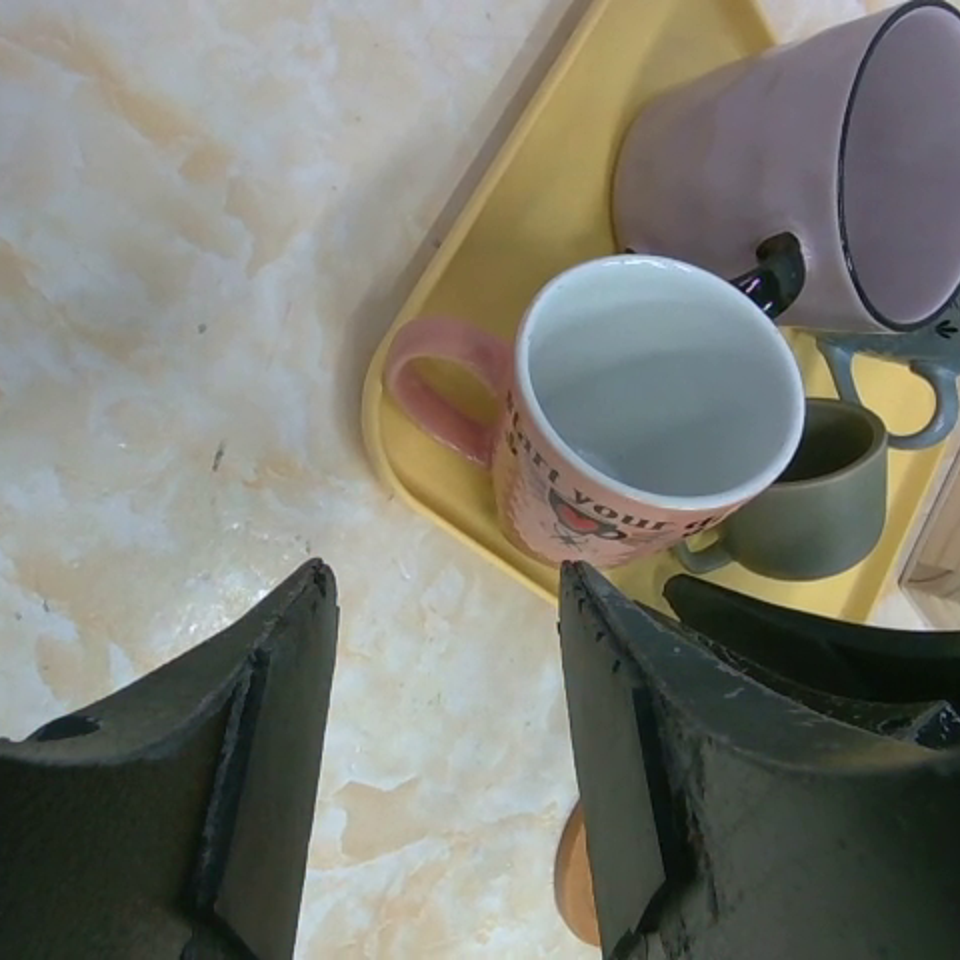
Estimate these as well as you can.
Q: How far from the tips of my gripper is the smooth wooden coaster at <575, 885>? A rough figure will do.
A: That's about 9 inches.
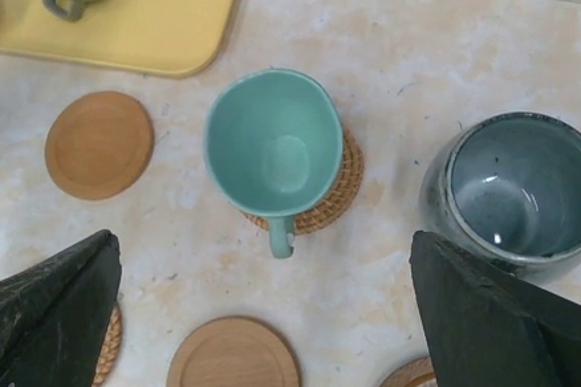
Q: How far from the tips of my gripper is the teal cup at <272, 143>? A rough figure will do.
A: That's about 9 inches.
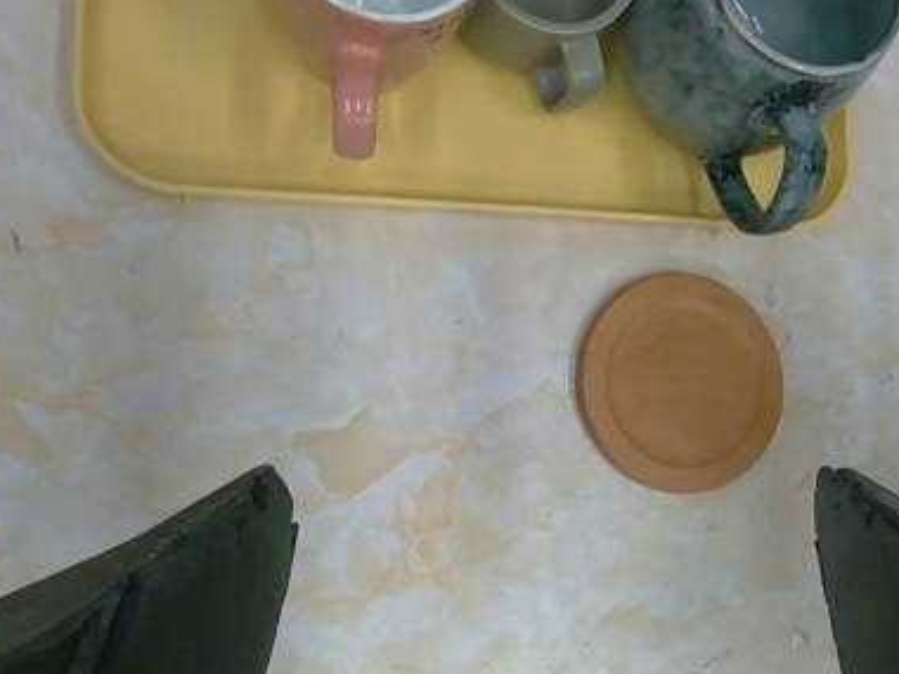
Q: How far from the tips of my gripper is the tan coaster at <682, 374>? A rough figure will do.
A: That's about 9 inches.
